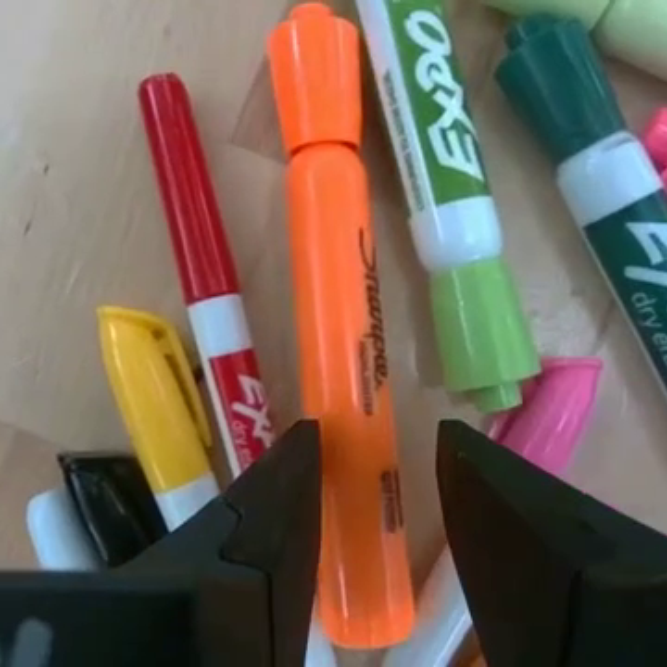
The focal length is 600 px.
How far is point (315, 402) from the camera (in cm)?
11.2
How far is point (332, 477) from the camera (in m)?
0.109
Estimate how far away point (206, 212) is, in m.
0.119
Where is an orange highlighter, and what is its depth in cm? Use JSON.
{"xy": [365, 591], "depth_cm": 10.8}
